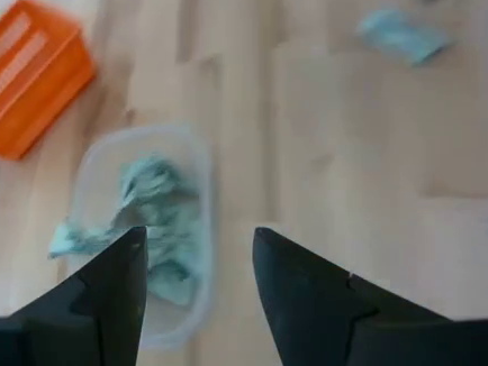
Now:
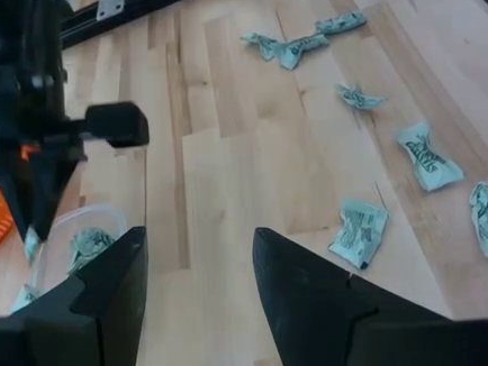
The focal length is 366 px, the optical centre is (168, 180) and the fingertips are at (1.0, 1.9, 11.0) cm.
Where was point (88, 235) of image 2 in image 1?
[145, 164]
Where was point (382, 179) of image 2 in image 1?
out of view
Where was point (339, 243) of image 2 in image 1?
out of view
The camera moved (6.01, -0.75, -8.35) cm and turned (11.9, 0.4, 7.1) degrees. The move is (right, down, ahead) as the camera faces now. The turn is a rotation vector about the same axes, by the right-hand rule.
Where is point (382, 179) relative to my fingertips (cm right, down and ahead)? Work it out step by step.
Match in image 1: out of view, so can't triangulate
Depth by eye ≈ 29.5 cm
Right of the camera ≈ 17.4 cm
Down from the camera ≈ -0.1 cm
Offset = (right, down, depth) − fingertips = (17.4, -0.1, 29.5) − (1.0, 1.9, 11.0) = (16.4, -2.0, 18.5) cm
Between the fingers? no
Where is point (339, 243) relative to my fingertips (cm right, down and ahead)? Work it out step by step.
Match in image 1: out of view, so can't triangulate
Depth by eye ≈ 28.0 cm
Right of the camera = (x − centre x) × depth / focal length = (339 − 168) × 28.0 / 366 = 13.1 cm
Down from the camera = (y − centre y) × depth / focal length = (243 − 180) × 28.0 / 366 = 4.8 cm
Offset = (right, down, depth) − fingertips = (13.1, 4.8, 28.0) − (1.0, 1.9, 11.0) = (12.1, 2.9, 17.0) cm
Between the fingers? no
